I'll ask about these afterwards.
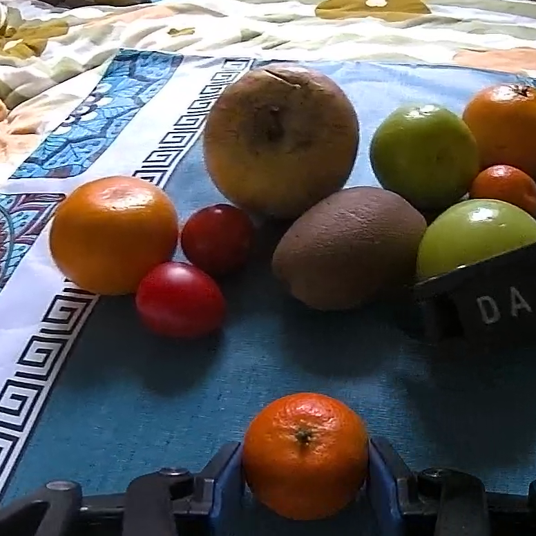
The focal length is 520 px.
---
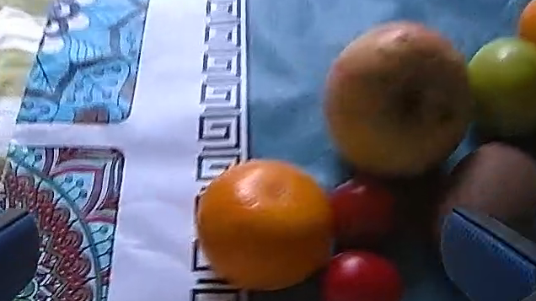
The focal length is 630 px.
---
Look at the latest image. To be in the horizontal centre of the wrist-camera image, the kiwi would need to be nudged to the left.
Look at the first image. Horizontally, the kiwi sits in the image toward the right.
